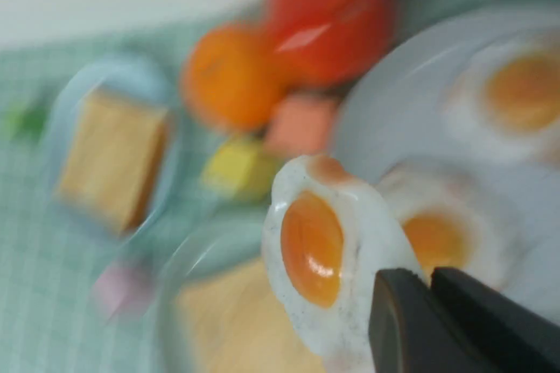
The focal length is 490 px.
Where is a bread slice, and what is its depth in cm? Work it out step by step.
Pixel: (120, 138)
Endpoints: (97, 216), (131, 100)
Apparent size = √((131 − 97)² + (216 − 100)²) = 121 px
True size ≈ 11.3 cm
Depth = focal length × true size / apparent size = 490 × 11.3 / 121 = 45.8 cm
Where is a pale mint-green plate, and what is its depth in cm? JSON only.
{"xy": [223, 244], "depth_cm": 38.0}
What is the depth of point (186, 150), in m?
0.422
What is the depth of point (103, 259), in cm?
47.7
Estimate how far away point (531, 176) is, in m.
0.257
